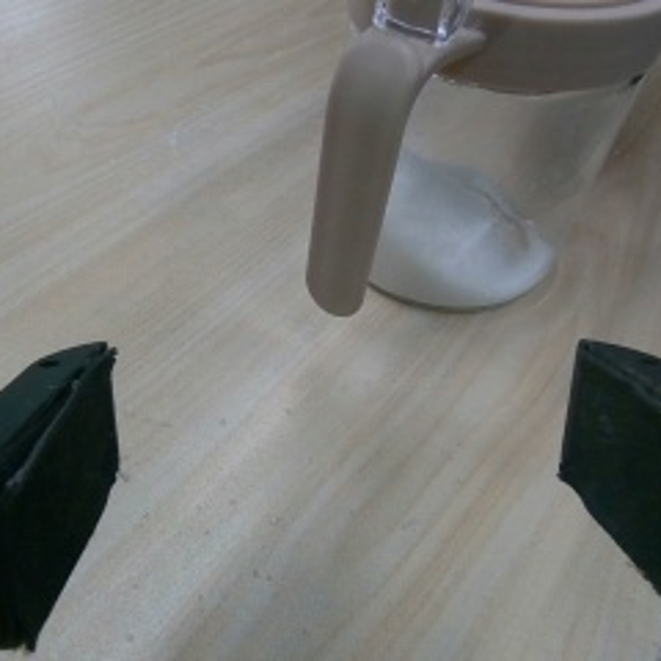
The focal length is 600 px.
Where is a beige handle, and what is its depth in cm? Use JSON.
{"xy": [389, 61], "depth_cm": 11.6}
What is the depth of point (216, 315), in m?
0.188
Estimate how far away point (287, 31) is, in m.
0.316
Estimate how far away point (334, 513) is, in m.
0.149
